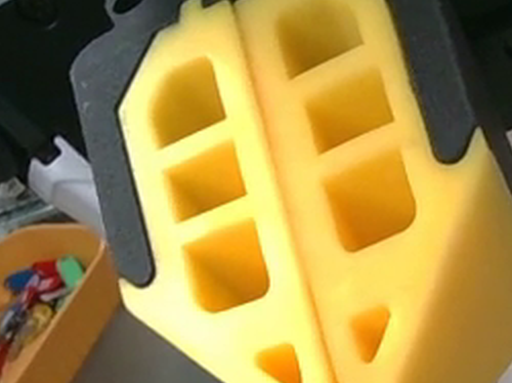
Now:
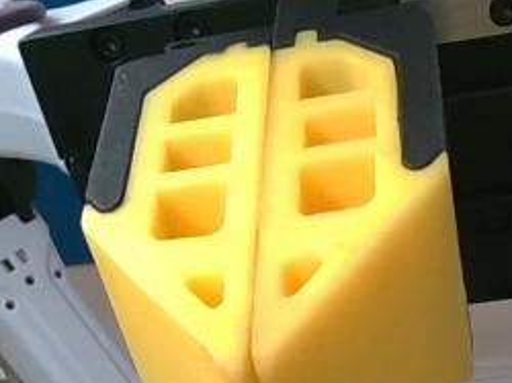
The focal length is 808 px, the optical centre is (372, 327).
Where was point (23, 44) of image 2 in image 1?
moved
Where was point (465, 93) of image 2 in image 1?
moved
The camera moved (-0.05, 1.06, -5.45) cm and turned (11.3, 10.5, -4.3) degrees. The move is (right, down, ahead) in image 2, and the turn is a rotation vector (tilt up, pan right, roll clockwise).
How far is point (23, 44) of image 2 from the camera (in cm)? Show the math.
In image 1: it moved, so can't triangulate
Depth ~ 14.6 cm
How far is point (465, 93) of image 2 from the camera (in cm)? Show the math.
In image 1: it moved, so can't triangulate
Depth ~ 15.4 cm
